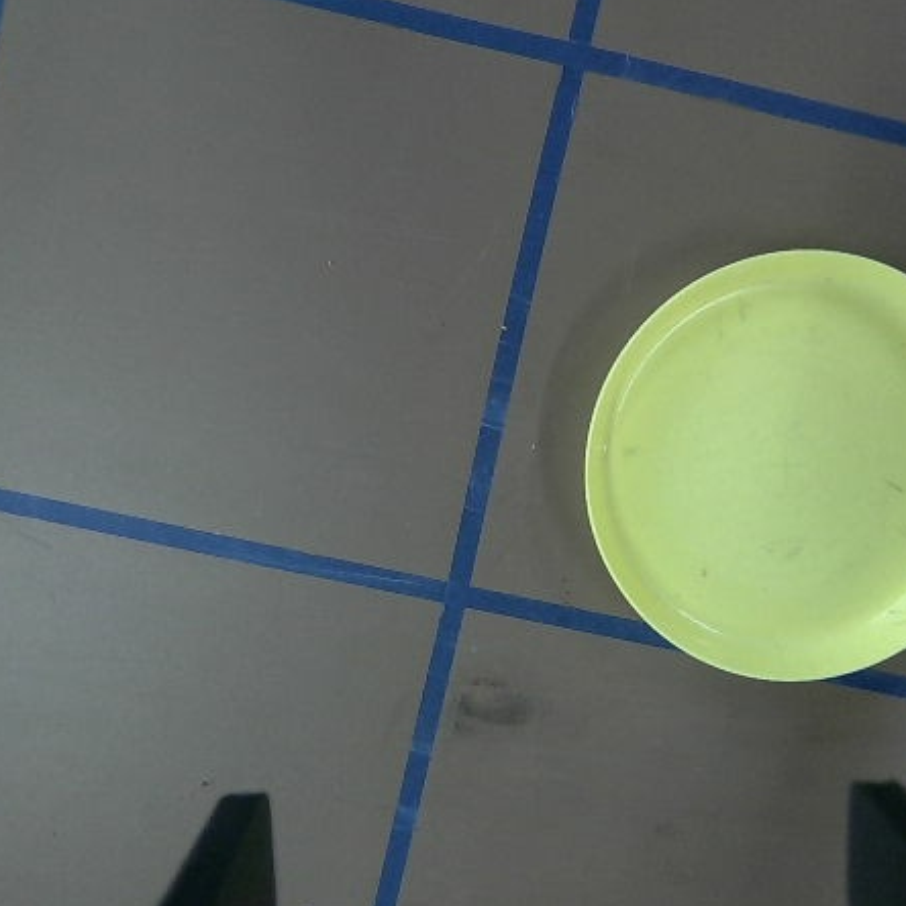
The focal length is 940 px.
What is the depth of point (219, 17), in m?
0.391
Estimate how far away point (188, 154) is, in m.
0.397
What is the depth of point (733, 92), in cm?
40.1
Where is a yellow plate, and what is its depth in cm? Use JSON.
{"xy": [802, 466], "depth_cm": 41.5}
